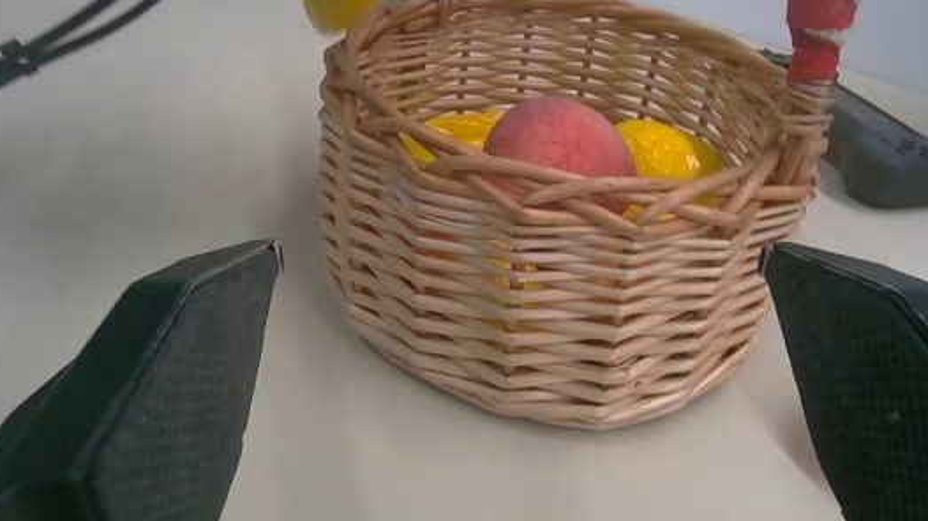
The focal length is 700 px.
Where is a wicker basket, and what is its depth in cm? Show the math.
Location: (546, 306)
Edge pixels: (323, 235), (812, 175)
Apparent span = sqrt((812 - 323)**2 + (235 - 175)**2) = 493 px
Real span ~ 17.4 cm
Depth = focal length * real span / apparent span = 700 * 17.4 / 493 = 24.7 cm
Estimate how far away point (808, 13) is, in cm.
21.0
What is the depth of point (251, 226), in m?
0.344
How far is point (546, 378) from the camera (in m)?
0.239
